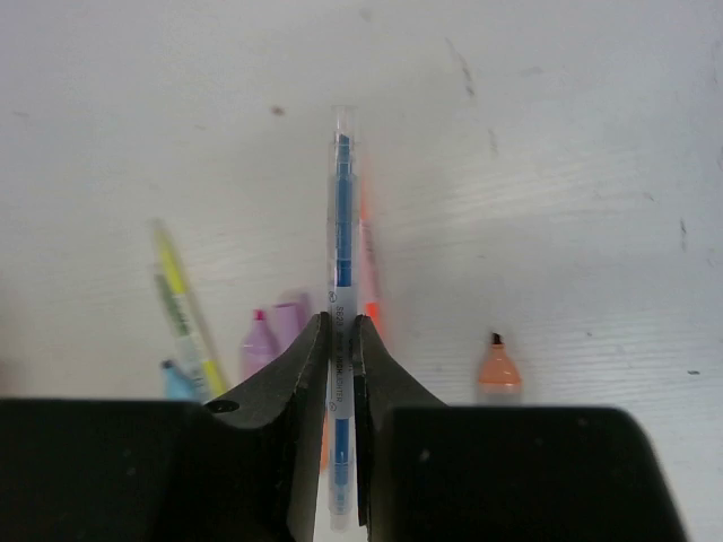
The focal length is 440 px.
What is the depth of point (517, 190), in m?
0.235
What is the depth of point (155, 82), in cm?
29.1
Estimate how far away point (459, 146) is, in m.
0.241
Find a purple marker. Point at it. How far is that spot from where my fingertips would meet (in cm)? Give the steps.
Where the fingertips would meet: at (343, 327), depth: about 14.9 cm
Purple marker: at (260, 343), depth: about 28.2 cm
Ahead = object depth - fingertip depth = 28.2 - 14.9 = 13.3 cm
Right of the fingertips: about -5.8 cm
Down from the fingertips: about 2.5 cm
Straight-line distance = sqrt(ahead^2 + right^2 + down^2) = sqrt(13.3^2 + (-5.8)^2 + 2.5^2) = 14.7 cm
